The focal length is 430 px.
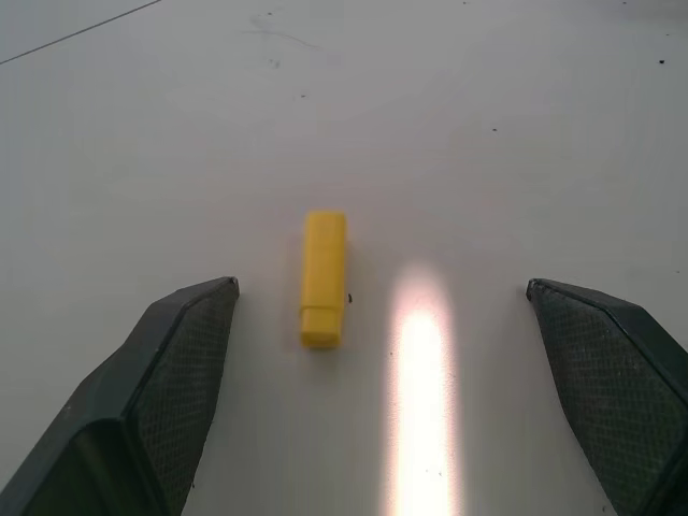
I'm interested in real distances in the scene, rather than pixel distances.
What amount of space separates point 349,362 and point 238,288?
34 millimetres

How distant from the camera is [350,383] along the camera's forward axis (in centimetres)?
9.6

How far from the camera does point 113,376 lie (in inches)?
2.35

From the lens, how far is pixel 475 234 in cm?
11.6

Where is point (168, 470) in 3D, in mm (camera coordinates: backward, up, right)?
(-64, -32, -27)

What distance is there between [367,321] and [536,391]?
4.2 cm

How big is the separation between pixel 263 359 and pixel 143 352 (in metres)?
0.038

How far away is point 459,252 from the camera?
114 millimetres

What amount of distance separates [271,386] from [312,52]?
129mm

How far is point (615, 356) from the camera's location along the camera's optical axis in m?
0.070

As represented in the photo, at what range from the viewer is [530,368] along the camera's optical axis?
9.8 centimetres

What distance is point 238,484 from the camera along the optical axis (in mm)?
84

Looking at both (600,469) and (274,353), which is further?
(274,353)

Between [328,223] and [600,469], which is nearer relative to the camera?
[600,469]

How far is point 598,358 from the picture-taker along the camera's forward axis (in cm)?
7.4

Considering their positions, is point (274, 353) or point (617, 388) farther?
point (274, 353)

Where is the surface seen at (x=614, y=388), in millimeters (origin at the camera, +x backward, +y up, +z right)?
(-69, -21, 44)

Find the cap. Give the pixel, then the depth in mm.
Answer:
(321,278), 98 mm
